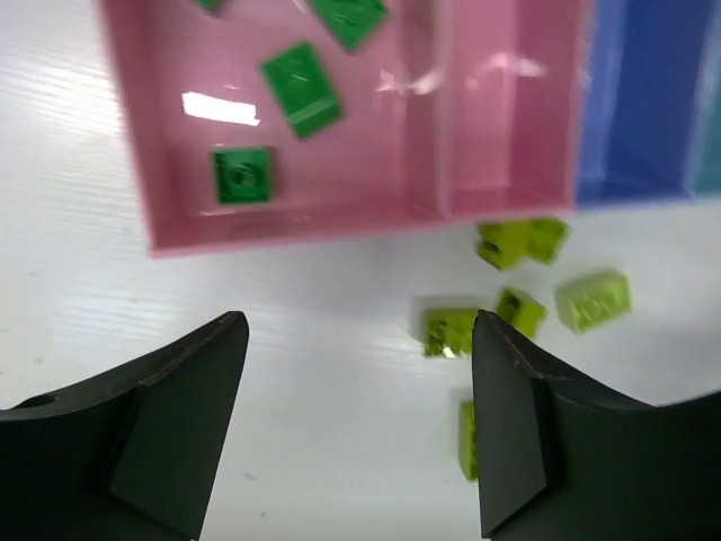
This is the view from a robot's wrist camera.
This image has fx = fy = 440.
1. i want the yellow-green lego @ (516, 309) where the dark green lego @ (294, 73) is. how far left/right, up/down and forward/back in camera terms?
left: 5.8 inches, up: 5.3 inches and back: 2.9 inches
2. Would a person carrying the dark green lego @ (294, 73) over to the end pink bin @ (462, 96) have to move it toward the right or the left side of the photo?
right
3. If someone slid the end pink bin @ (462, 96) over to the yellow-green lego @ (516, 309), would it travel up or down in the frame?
down
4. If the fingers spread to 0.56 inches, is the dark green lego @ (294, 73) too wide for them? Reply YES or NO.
YES
